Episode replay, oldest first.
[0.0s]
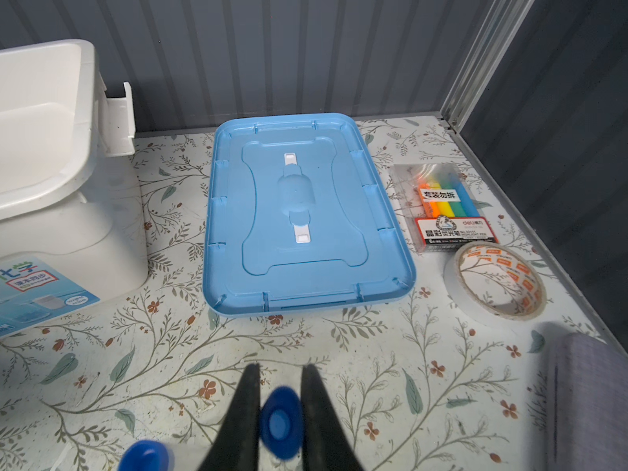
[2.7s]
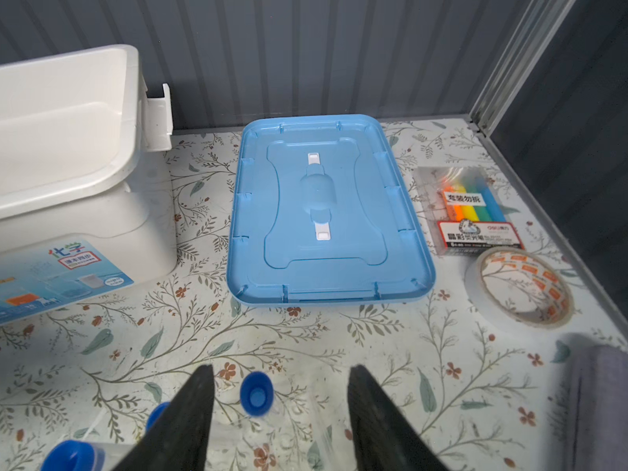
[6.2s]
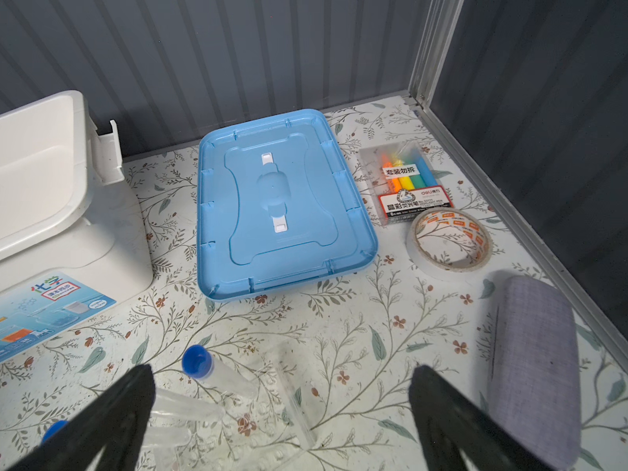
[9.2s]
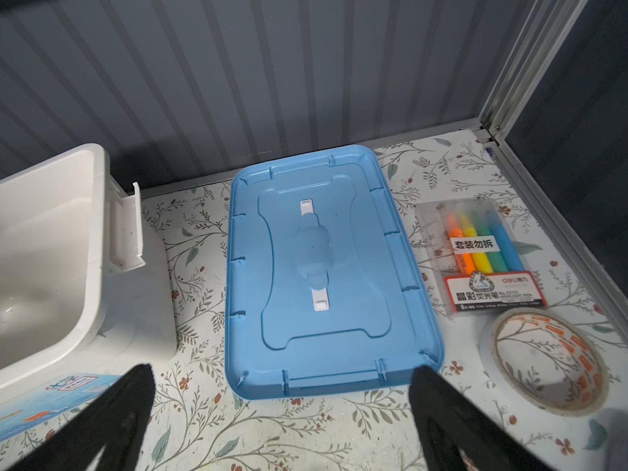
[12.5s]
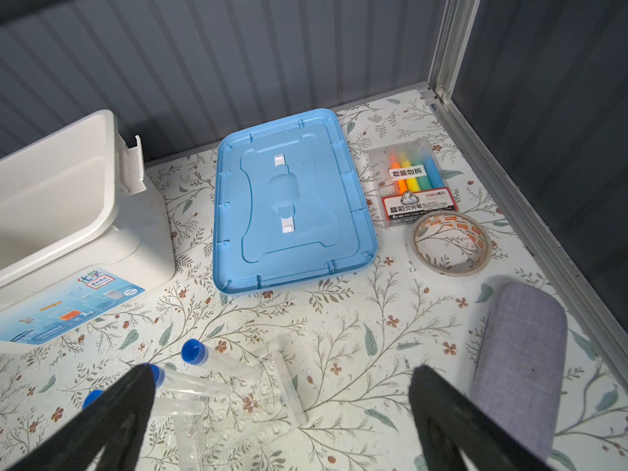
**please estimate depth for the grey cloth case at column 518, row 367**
10.7 inches

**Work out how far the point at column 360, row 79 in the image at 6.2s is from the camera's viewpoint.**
21.6 inches

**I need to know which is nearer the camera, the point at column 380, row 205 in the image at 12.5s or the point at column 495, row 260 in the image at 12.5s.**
The point at column 495, row 260 in the image at 12.5s

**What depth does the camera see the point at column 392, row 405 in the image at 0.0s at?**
10.1 inches

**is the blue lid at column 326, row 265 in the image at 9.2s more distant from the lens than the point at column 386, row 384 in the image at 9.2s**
Yes

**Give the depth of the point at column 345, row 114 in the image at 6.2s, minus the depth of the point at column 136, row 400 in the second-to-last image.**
17.8 inches

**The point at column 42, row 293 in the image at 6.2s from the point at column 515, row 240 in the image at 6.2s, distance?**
21.8 inches

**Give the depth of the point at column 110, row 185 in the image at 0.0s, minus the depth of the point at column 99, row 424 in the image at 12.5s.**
6.0 inches

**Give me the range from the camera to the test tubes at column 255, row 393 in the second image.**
4.5 inches

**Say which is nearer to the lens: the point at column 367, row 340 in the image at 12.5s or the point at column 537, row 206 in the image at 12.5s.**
The point at column 367, row 340 in the image at 12.5s

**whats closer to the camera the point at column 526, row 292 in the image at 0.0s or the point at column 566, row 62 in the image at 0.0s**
The point at column 526, row 292 in the image at 0.0s

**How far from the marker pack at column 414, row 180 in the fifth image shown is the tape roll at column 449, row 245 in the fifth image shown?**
4.0 inches

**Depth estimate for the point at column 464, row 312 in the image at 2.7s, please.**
12.4 inches

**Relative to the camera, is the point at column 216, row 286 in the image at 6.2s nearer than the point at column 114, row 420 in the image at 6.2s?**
No

